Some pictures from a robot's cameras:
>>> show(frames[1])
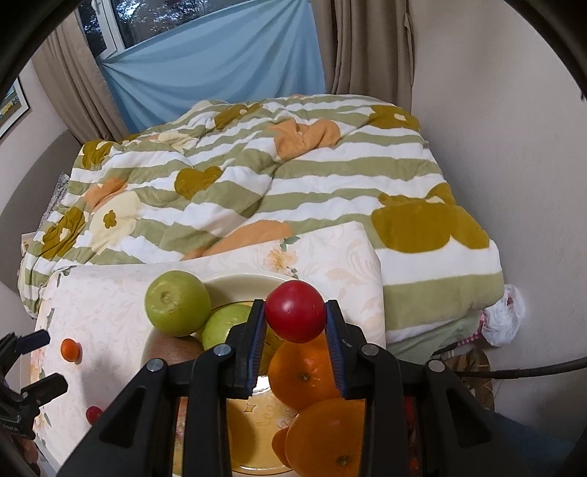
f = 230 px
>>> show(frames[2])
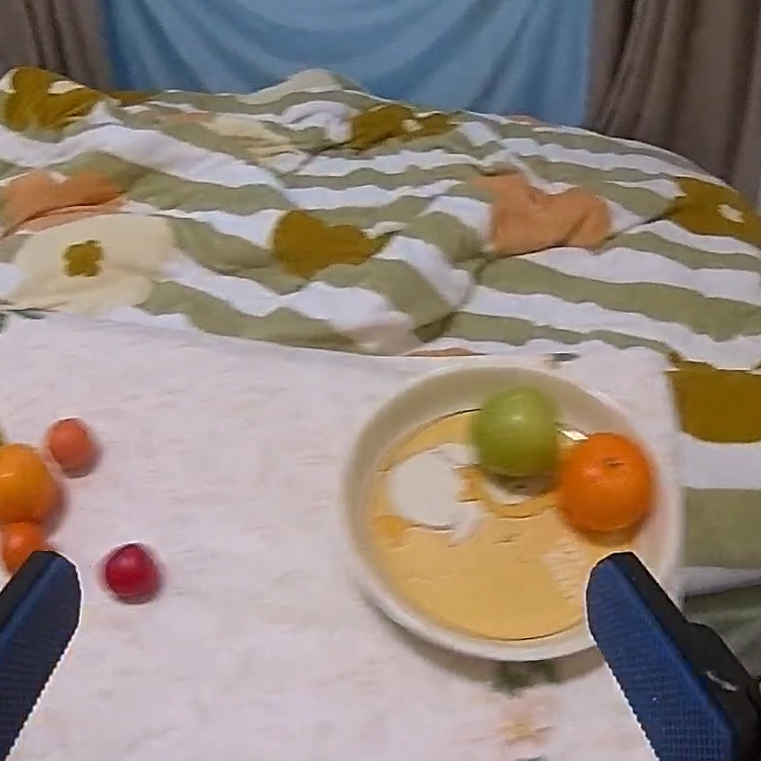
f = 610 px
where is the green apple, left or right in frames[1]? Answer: left
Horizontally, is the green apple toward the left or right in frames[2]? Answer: right
